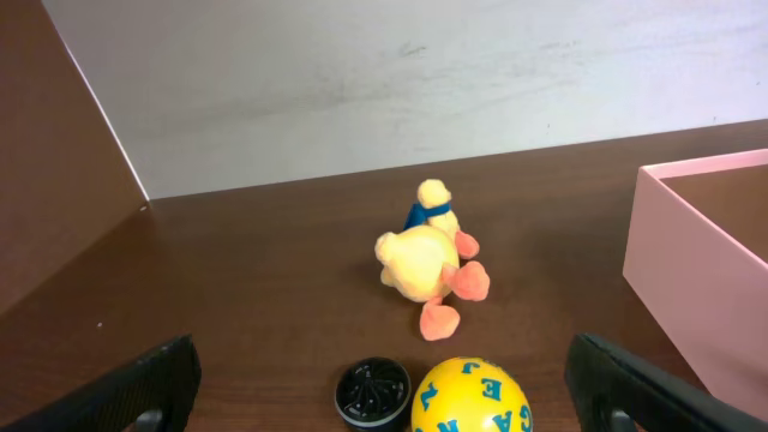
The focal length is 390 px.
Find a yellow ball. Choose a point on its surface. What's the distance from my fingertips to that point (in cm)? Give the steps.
Where the fingertips would meet: at (381, 354), depth ≈ 9.5 cm
Yellow ball: at (471, 400), depth ≈ 20.8 cm
Forward = object depth − fingertip depth = 20.8 − 9.5 = 11.3 cm
Right of the fingertips ≈ 4.7 cm
Down from the fingertips ≈ 6.4 cm
Total distance = √(forward² + right² + down²) = √(11.3² + 4.7² + 6.4²) = 13.8 cm
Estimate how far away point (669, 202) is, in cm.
25.8
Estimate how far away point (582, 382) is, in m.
0.089
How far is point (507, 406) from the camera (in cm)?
20.5
